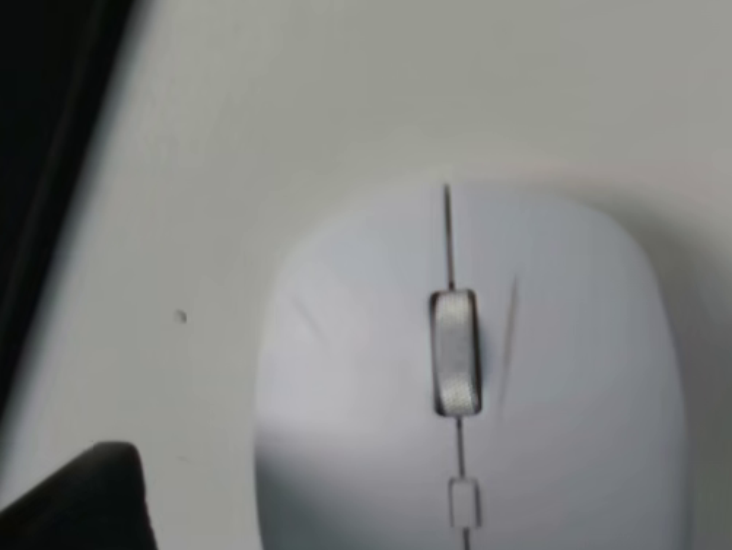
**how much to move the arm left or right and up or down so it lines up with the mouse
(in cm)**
Left by 0.3 cm, up by 0.4 cm

